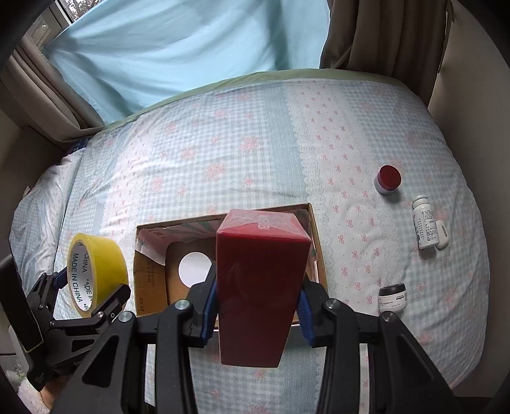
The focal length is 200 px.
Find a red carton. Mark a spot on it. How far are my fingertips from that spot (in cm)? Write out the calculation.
Where the fingertips would meet: pixel (257, 271), depth ≈ 12.9 cm
Red carton: pixel (259, 286), depth ≈ 8.8 cm
Forward = object depth - fingertip depth = 8.8 - 12.9 = -4.1 cm
Right of the fingertips ≈ 0.1 cm
Down from the fingertips ≈ -0.5 cm
Distance = sqrt(forward^2 + right^2 + down^2) = sqrt((-4.1)^2 + 0.1^2 + (-0.5)^2) = 4.1 cm
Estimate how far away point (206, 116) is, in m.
0.52
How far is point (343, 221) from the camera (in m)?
0.36
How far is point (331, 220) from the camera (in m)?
0.36
